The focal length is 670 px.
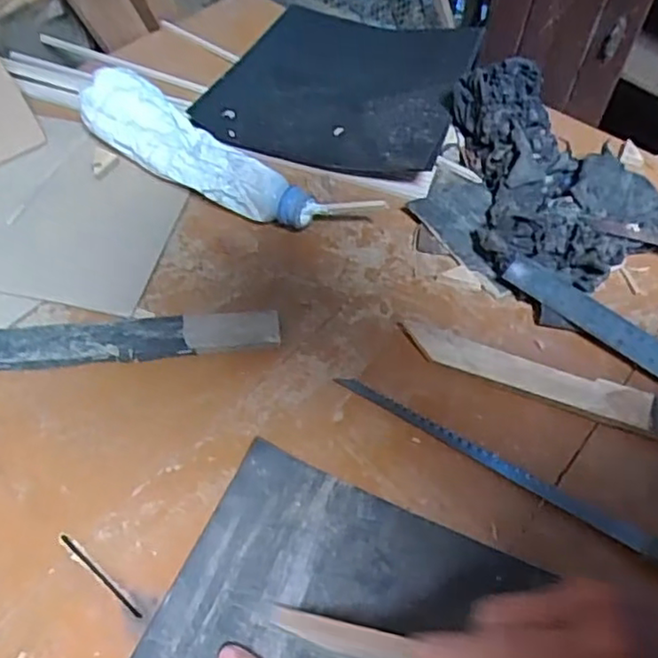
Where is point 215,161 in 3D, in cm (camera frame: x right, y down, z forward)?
(-9.6, -14.1, 56.2)

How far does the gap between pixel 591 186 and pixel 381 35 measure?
0.320 metres

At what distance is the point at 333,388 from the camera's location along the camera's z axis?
46.8 centimetres

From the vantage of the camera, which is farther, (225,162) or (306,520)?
(225,162)

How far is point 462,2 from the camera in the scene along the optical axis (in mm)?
2207

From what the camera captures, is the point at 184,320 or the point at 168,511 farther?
the point at 184,320

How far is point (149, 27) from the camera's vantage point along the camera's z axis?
72.0 cm

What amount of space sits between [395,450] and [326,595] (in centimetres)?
10.4

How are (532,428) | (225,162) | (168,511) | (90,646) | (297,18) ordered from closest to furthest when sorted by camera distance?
(90,646) < (168,511) < (532,428) < (225,162) < (297,18)

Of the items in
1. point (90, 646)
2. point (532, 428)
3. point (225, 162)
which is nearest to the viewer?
point (90, 646)

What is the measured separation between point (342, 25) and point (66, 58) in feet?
0.982

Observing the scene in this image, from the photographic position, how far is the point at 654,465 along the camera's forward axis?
0.457 meters

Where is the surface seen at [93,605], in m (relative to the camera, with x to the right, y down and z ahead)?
(-0.132, 0.155, 0.374)

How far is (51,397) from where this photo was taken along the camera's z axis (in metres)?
0.442

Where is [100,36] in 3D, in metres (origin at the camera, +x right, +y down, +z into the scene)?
(-0.234, -0.300, 0.684)

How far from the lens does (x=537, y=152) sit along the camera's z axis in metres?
0.573

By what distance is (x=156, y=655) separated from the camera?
35.8 cm

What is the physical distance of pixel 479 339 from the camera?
0.501m

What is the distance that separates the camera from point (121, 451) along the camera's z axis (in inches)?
16.87

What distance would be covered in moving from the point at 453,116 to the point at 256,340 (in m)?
0.297

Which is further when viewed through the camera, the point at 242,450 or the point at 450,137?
the point at 450,137

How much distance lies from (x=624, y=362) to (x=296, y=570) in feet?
0.938

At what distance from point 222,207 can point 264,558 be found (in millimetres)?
293
